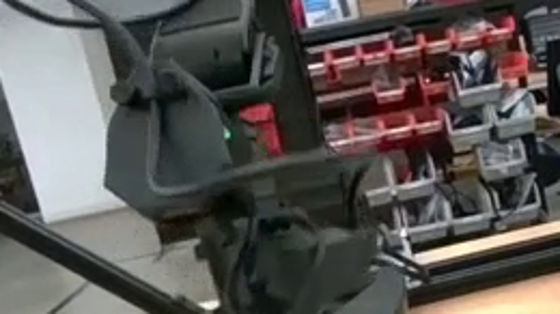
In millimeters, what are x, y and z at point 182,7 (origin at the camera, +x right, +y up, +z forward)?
(-61, 98, 485)

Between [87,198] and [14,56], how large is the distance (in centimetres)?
118.9

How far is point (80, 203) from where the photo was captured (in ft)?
19.101

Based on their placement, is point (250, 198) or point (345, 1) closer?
point (250, 198)

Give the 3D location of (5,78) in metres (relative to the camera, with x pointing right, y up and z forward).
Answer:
(-2.007, 0.582, 5.826)

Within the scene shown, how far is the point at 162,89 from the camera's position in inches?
14.53

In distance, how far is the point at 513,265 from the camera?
0.694m

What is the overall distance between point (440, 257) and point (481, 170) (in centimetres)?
157.4

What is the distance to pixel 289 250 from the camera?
1.300 ft

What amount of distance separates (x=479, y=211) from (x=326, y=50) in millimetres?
753

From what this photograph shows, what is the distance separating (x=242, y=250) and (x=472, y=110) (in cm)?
198.0

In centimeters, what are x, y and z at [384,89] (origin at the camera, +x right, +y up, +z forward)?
(35.0, 22.5, 230.8)

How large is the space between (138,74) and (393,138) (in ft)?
6.483

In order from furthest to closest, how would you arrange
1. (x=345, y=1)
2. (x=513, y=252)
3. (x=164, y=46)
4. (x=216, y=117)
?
(x=345, y=1) → (x=513, y=252) → (x=164, y=46) → (x=216, y=117)

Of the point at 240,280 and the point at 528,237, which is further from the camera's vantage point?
the point at 528,237

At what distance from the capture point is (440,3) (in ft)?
7.416

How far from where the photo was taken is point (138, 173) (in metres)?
0.365

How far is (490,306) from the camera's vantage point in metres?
0.645

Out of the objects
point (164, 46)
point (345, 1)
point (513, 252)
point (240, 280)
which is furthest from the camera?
point (345, 1)

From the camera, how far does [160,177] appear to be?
36.3 cm

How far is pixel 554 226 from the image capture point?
0.787m

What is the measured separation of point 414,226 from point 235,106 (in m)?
1.947

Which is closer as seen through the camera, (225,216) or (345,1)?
(225,216)
